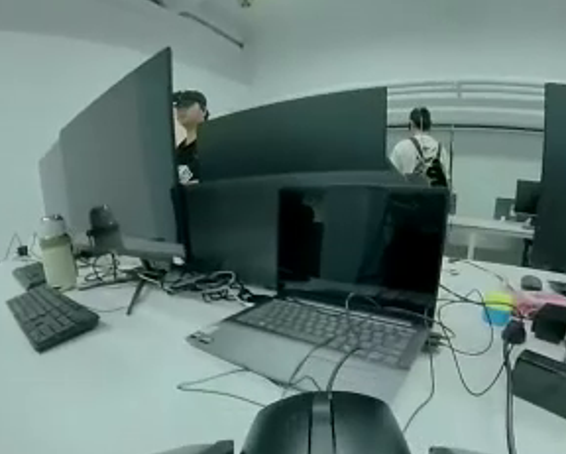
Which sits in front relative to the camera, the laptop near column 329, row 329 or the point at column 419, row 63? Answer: laptop near column 329, row 329
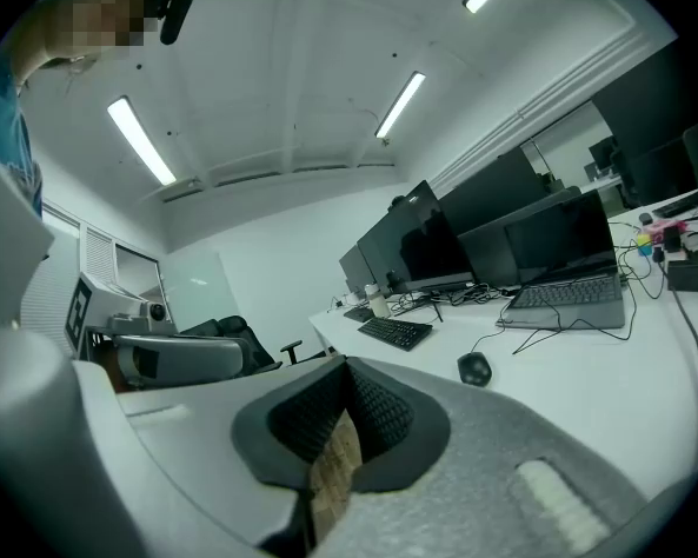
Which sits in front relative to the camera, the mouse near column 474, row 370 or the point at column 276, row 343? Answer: mouse near column 474, row 370
